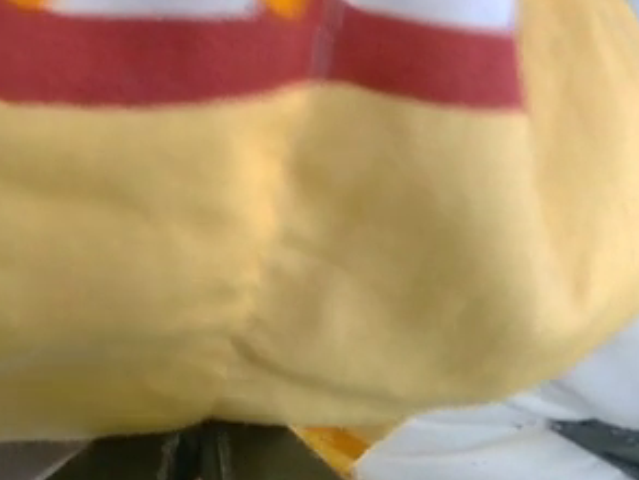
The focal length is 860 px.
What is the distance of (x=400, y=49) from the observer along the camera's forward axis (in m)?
0.12

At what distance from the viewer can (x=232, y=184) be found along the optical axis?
0.353 ft

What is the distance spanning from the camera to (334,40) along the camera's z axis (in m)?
0.11

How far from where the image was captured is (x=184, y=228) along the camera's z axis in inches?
4.18

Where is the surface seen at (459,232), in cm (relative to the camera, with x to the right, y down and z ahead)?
(1.8, -0.1, 11.6)

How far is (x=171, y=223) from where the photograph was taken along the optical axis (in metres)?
0.10

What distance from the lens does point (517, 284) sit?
11.8cm

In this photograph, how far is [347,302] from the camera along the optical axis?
11.8cm

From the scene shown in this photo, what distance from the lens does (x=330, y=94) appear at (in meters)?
0.11

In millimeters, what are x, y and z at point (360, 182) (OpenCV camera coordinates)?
(5, -8, 116)

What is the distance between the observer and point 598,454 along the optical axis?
0.21m
